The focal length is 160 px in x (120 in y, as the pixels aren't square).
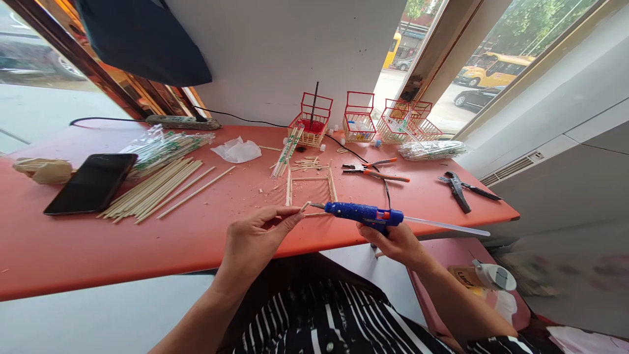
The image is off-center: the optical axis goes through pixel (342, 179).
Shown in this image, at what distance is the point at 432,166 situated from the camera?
21.89 inches

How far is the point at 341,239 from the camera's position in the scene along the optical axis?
30.8cm

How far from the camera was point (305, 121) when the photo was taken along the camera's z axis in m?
0.52

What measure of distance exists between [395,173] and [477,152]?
407mm

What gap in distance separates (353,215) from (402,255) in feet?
0.34

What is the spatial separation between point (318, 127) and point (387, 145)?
0.27 meters

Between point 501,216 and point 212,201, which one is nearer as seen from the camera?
point 212,201

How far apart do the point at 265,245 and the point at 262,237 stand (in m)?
0.01

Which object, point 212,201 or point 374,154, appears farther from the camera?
point 374,154

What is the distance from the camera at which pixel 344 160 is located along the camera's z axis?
1.616 feet

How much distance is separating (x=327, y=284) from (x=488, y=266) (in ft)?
1.63

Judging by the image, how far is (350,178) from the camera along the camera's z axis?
1.431 ft

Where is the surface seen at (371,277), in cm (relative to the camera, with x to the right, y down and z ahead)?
(16.4, 73.4, 88.3)

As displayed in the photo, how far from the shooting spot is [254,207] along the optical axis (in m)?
0.33

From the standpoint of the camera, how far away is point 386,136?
581 millimetres

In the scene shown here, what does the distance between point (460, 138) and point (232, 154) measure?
133.1 centimetres

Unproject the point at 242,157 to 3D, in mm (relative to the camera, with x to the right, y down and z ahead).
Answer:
(-268, -77, 424)

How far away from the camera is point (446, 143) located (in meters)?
0.56

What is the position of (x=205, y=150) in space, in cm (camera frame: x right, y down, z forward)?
(-37.9, -10.5, 43.5)

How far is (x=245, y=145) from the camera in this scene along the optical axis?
446mm
